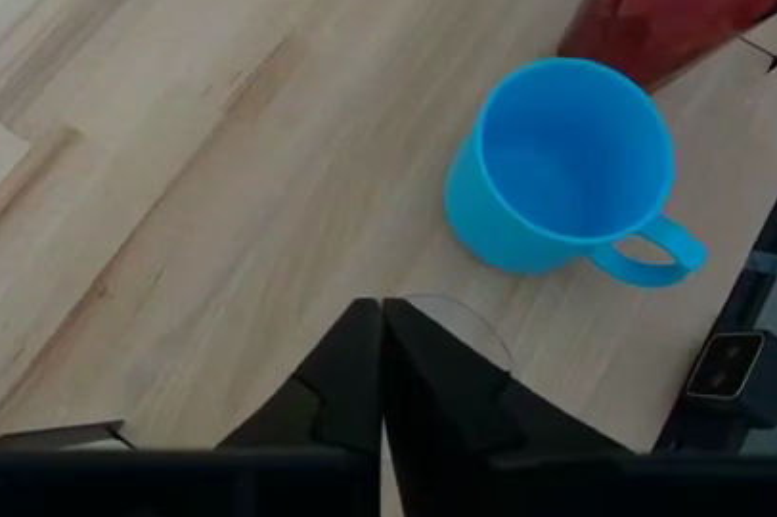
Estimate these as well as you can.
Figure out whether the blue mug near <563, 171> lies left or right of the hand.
right

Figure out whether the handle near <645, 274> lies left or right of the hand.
right

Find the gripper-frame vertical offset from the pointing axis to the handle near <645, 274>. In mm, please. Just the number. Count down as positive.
72

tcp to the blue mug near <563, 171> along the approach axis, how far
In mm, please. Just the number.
235

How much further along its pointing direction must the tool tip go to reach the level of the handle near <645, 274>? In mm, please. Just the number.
182

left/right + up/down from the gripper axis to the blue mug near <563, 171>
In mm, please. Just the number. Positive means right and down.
[121, 34]

